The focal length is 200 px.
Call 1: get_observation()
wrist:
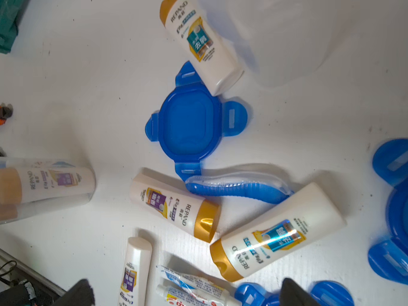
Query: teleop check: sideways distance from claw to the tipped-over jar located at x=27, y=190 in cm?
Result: 19.5 cm to the left
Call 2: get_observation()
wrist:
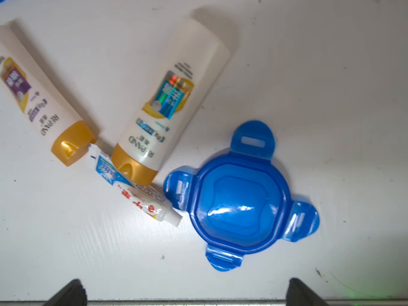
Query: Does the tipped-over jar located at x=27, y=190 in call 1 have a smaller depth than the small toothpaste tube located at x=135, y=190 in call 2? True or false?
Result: False
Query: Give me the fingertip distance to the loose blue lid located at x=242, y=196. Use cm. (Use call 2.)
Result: Approx. 9.9 cm
